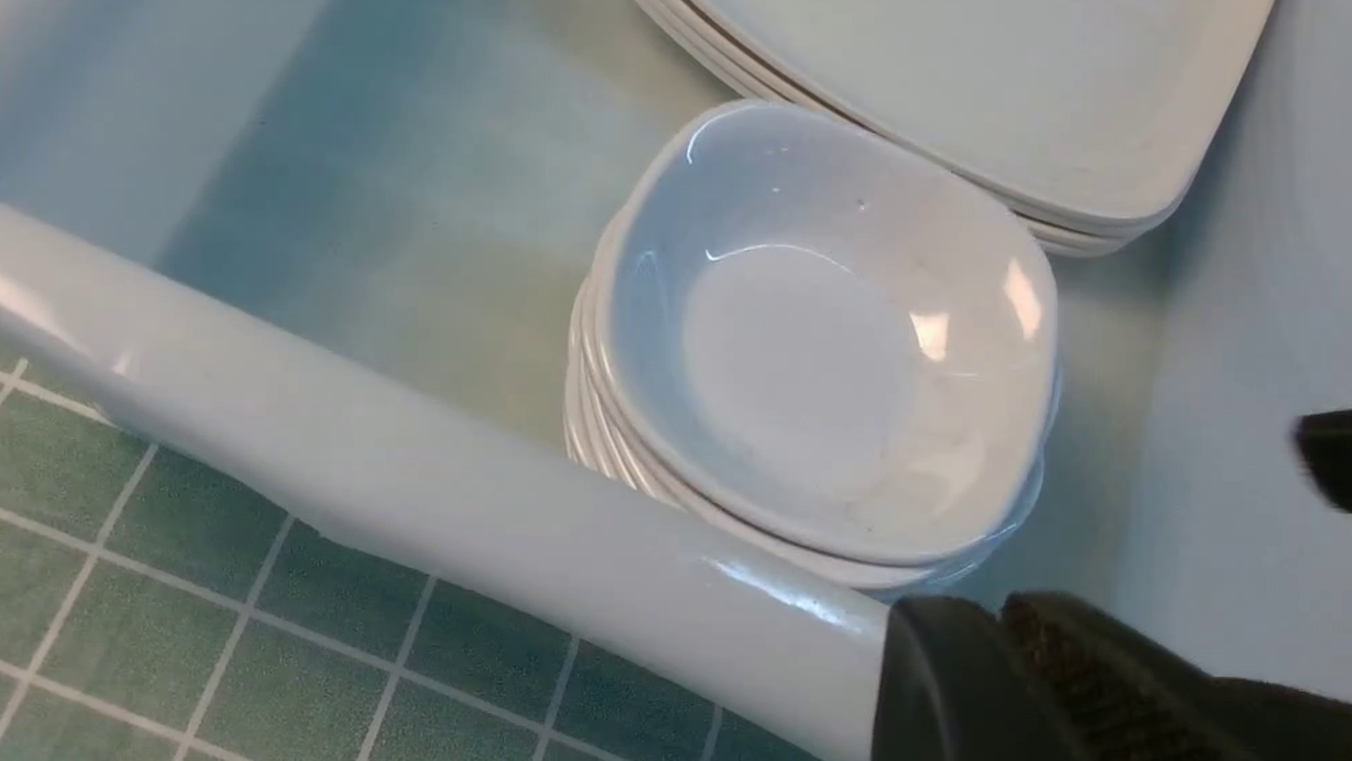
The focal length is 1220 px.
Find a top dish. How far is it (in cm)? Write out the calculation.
Position in the image: (817, 336)
Endpoints: (608, 233), (1042, 438)
Size in the image = √((1042 - 608)² + (438 - 233)²) = 480 px
Real size ≈ 12.9 cm
Depth = focal length · real size / size in the image = 1220 · 12.9 / 480 = 32.8 cm
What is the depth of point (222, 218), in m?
0.413
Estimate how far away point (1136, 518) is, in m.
0.423
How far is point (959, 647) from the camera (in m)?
0.103
